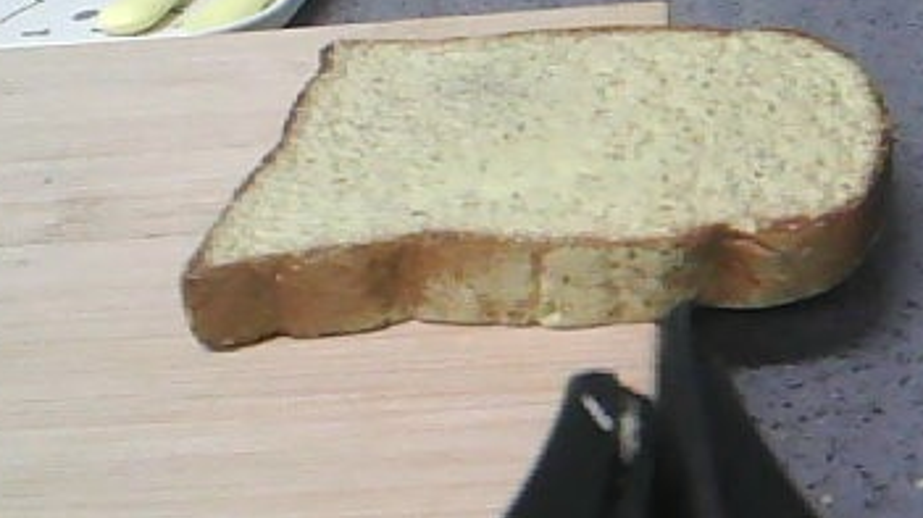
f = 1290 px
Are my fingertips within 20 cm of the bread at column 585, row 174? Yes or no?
Yes.
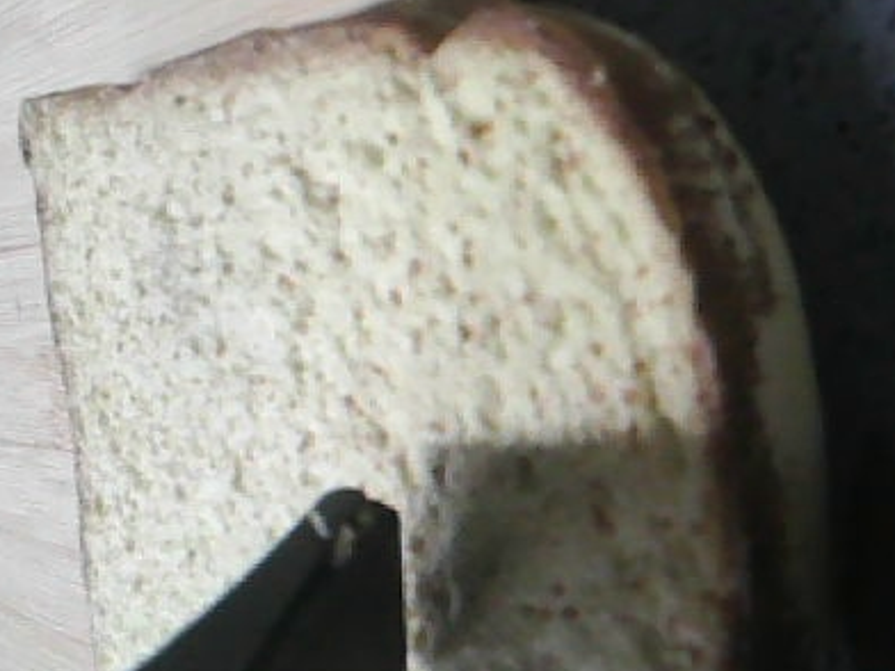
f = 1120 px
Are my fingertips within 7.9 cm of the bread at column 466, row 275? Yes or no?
Yes.
